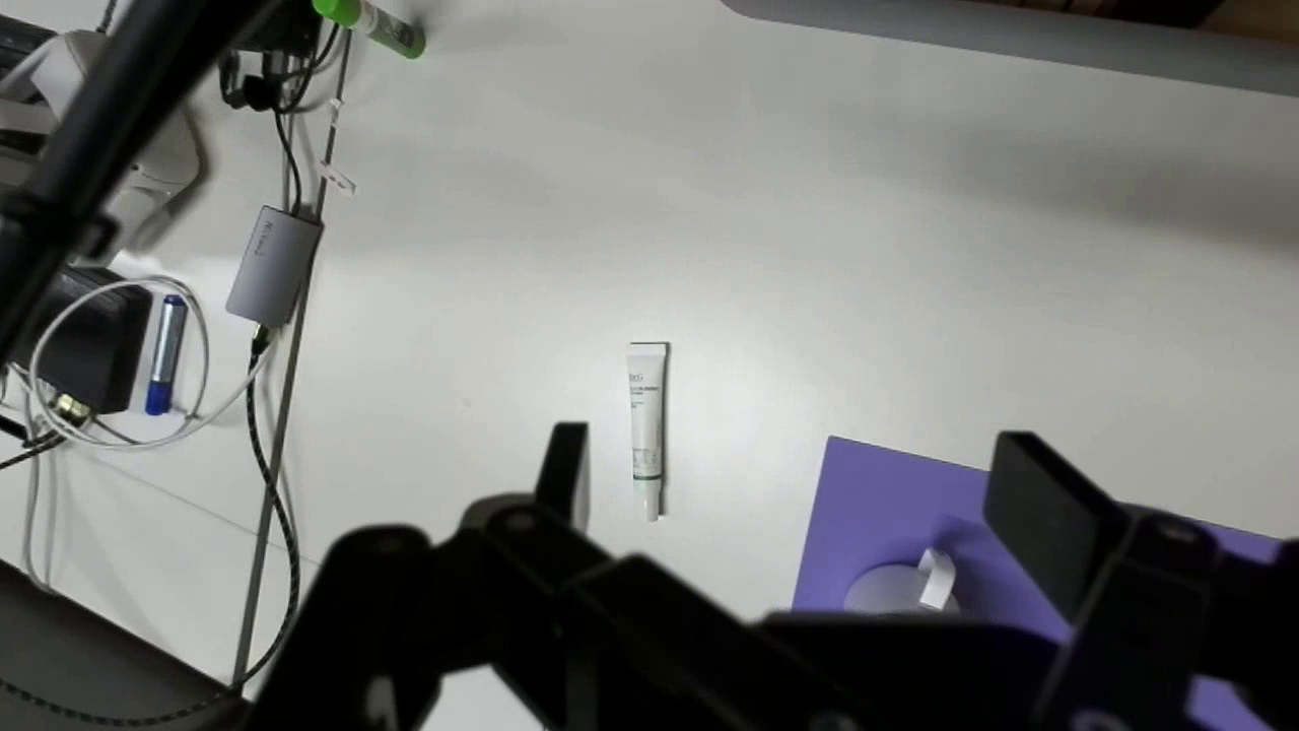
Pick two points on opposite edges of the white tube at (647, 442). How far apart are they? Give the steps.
Actual span ≈ 14.3 cm
Edges: (647, 342), (647, 520)
Span in the image = 520 - 342 = 178 px
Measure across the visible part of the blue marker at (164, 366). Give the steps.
Actual span ≈ 12.5 cm
Edges: (156, 415), (177, 296)
Span in the image = √((177 - 156)² + (415 - 296)²) = 121 px
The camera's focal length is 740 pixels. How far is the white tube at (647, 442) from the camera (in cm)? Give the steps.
Distance from the camera = focal length · actual span / span in the image = 740 · 14.3 / 178 = 59.4 cm
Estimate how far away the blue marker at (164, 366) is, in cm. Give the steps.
Distance from the camera = focal length · actual span / span in the image = 740 · 12.5 / 121 = 76.4 cm
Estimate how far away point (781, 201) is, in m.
0.560
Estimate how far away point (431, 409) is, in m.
0.673
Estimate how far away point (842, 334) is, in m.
0.553
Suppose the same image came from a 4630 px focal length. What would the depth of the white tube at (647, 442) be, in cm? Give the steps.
Distance from the camera = focal length · actual span / span in the image = 4630 · 14.3 / 178 = 372.0 cm
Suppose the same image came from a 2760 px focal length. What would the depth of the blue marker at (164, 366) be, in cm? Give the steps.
Distance from the camera = focal length · actual span / span in the image = 2760 · 12.5 / 121 = 285.1 cm
